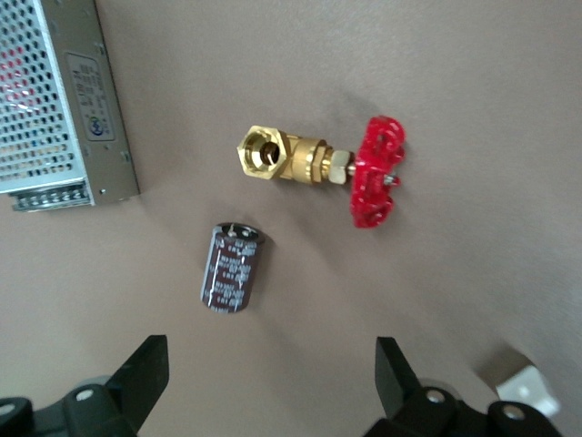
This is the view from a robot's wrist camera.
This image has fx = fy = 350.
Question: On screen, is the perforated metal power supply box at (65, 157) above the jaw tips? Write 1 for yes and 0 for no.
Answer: 1.

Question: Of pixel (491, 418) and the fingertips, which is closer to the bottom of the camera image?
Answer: Pixel (491, 418).

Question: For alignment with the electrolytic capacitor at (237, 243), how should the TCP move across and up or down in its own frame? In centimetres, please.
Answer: Left 2.0 cm / up 4.8 cm.

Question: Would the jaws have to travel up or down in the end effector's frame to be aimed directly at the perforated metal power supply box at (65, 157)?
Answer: Up.

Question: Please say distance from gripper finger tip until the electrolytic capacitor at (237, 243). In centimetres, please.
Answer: Around 6.1 cm.

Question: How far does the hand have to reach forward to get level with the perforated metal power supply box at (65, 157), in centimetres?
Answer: Around 4.0 cm.

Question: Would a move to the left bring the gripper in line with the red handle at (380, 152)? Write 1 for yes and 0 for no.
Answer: 0

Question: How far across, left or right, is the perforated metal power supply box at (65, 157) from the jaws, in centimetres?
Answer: Left 11.8 cm.

